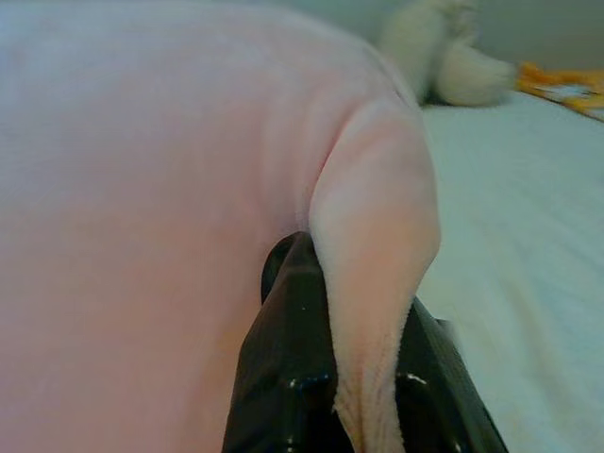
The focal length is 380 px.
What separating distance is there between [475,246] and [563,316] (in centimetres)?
13.3

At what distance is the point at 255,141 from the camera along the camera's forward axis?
111mm

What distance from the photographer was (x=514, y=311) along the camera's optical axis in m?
0.359

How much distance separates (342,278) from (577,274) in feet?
1.453

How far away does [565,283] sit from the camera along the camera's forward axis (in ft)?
1.282

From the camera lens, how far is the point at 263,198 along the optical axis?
108 millimetres

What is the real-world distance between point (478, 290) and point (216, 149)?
0.361 m

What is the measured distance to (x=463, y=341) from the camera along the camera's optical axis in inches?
13.01

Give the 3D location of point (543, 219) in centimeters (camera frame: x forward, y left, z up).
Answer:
(51.0, -32.3, 0.4)

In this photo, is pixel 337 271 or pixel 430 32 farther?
pixel 430 32

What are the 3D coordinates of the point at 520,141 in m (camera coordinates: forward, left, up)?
(0.824, -0.473, 0.176)

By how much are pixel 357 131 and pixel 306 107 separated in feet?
0.070

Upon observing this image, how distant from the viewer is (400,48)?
0.991 m

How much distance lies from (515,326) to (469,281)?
7.0 centimetres

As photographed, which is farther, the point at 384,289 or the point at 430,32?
the point at 430,32

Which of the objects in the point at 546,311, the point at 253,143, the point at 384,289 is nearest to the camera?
the point at 384,289

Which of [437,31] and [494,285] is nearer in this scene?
[494,285]

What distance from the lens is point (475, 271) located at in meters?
0.420

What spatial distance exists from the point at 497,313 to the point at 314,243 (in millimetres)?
347

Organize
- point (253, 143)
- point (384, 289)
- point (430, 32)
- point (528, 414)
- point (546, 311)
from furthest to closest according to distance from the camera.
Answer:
point (430, 32) → point (546, 311) → point (528, 414) → point (253, 143) → point (384, 289)

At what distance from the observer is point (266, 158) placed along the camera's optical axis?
11.0cm

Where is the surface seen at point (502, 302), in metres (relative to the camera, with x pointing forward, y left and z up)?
(0.372, -0.196, -0.078)

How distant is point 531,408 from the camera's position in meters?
0.272
